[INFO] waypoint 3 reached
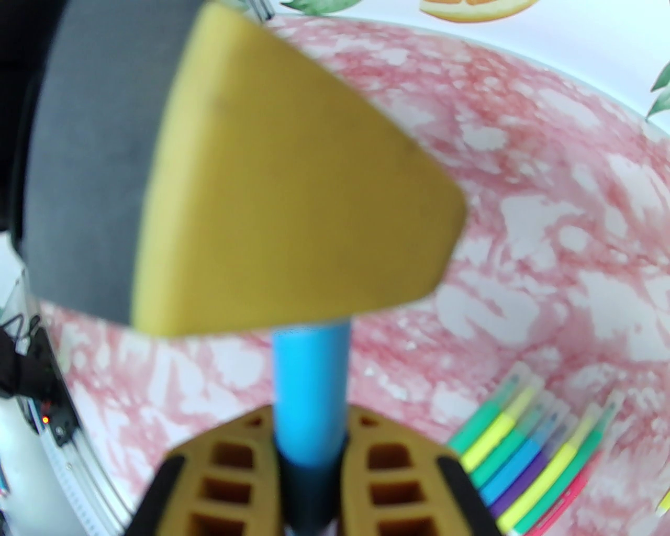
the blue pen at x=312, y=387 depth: 5.6cm
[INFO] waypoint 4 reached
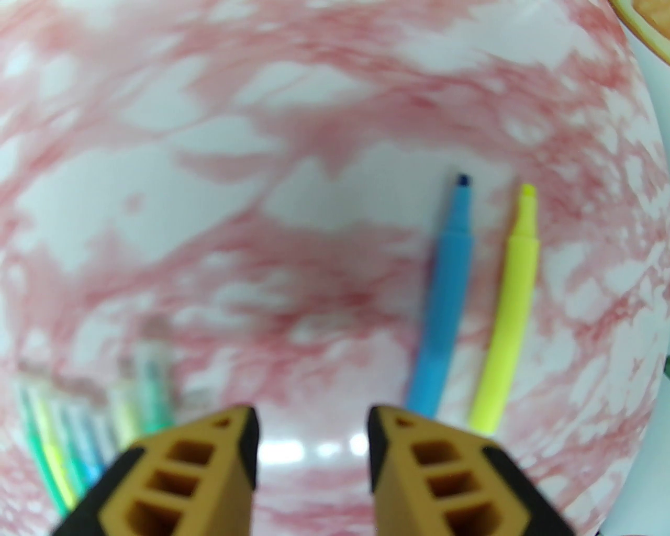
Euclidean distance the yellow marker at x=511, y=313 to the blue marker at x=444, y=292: 3.6cm
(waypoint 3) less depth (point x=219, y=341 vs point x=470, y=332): Point x=470, y=332
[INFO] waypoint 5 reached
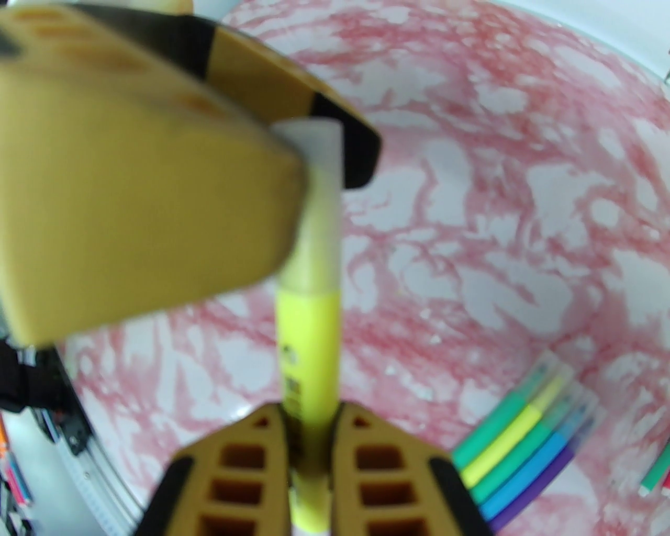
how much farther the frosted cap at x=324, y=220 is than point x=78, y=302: 3.7cm
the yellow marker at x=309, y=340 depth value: 7.3cm
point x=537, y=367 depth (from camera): 17.8cm
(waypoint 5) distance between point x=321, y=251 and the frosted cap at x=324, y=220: 0.6cm
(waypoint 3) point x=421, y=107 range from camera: 34.7cm
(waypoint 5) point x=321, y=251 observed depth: 7.0cm
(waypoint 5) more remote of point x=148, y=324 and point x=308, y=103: Point x=148, y=324
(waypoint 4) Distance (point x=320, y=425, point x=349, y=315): 5.2cm
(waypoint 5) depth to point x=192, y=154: 3.1cm
